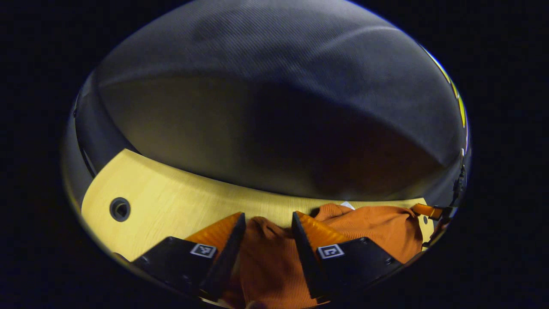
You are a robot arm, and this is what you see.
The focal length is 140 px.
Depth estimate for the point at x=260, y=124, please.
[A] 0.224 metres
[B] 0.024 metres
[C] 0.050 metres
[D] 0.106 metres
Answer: [D] 0.106 metres
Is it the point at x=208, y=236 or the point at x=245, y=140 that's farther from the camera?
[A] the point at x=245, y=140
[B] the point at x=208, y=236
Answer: [A] the point at x=245, y=140
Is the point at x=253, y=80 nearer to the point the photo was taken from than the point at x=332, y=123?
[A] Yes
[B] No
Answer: [A] Yes
